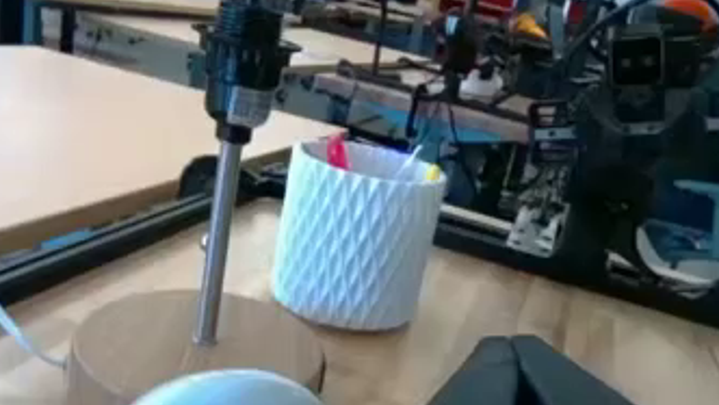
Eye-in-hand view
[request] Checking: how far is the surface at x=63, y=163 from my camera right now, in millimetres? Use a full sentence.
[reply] Relative to the camera, the surface at x=63, y=163 sits at a depth of 840 millimetres.
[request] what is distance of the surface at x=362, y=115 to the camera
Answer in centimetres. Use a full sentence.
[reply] The z-distance from the camera to the surface at x=362, y=115 is 242.5 centimetres.
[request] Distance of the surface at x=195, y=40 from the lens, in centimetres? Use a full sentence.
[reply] In camera coordinates, the surface at x=195, y=40 has a depth of 240.0 centimetres.
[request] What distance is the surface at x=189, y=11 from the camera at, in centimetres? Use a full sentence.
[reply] The camera sees the surface at x=189, y=11 at a depth of 290.5 centimetres.
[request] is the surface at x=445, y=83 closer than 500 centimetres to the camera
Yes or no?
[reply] yes
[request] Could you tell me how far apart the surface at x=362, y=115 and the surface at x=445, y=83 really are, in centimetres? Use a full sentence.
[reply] In the real scene, the surface at x=362, y=115 and the surface at x=445, y=83 are separated by 30.1 centimetres, point to point.
